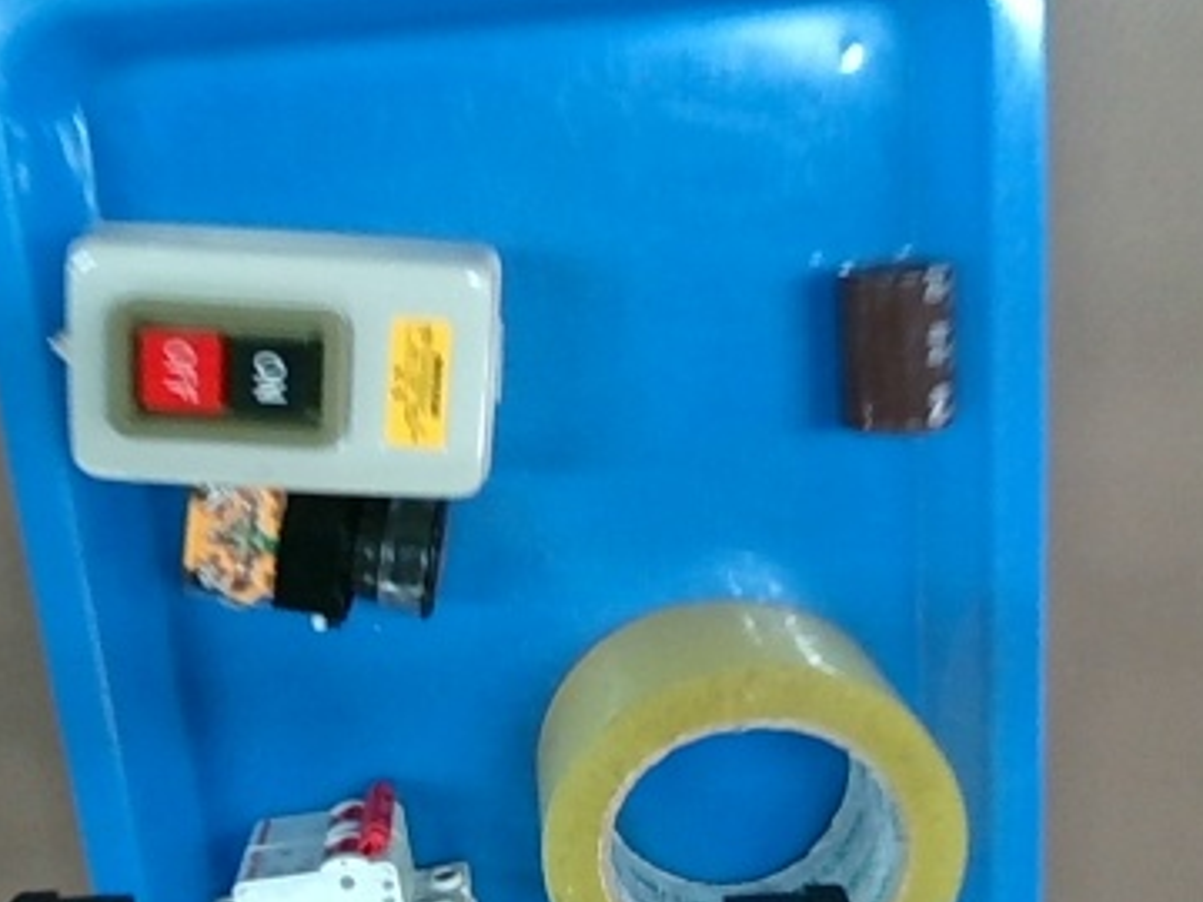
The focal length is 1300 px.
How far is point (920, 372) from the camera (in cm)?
33.0
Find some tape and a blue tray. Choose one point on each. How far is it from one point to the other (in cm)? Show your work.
Tape: at (696, 673), depth ≈ 32.9 cm
Blue tray: at (696, 105), depth ≈ 33.7 cm
Offset across the image ≈ 14.7 cm
Depth offset = 33.7 − 32.9 = 0.8 cm
Total distance = √(offset across the image² + depth offset²) = √(14.7² + 0.8²) = 14.7 cm
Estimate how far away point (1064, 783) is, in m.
0.392
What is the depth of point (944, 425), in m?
0.337
